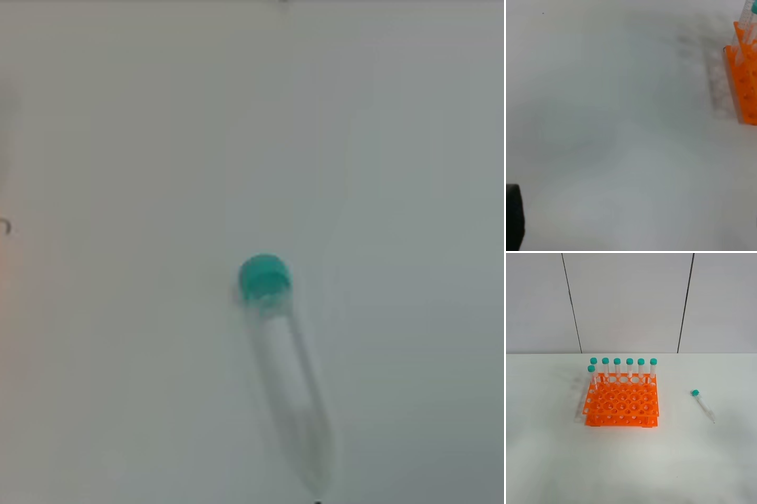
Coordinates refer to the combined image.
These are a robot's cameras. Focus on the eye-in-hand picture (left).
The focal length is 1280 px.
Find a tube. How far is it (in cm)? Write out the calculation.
Location: (287, 380)
Endpoints: (263, 386), (316, 371)
Size in pixels = √((316 - 263)² + (386 - 371)²) = 55 px
Actual size ≈ 2.2 cm
Depth = focal length × actual size / size in pixels = 1280 × 2.2 / 55 = 51.2 cm
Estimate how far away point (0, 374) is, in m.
0.51
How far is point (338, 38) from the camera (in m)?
0.68
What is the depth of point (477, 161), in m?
0.60
